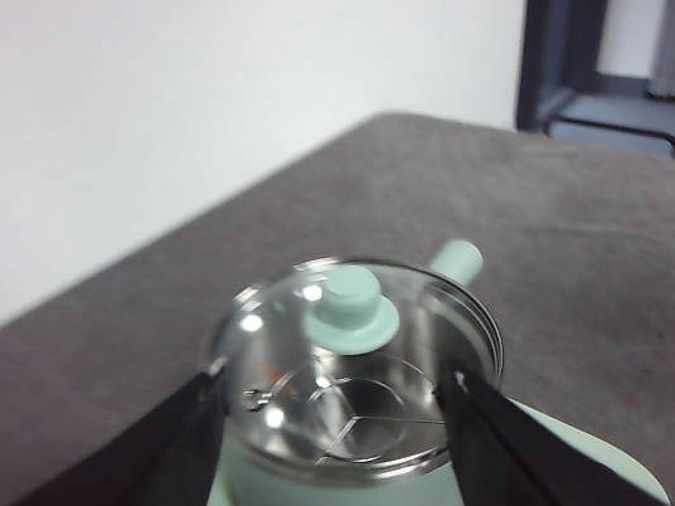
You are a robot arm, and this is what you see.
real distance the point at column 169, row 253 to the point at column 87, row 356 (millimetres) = 168
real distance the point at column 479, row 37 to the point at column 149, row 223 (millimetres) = 867
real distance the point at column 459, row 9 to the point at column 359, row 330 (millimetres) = 1001
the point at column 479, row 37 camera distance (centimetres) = 122.0
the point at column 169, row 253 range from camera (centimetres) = 66.1
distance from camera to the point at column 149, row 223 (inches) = 26.8
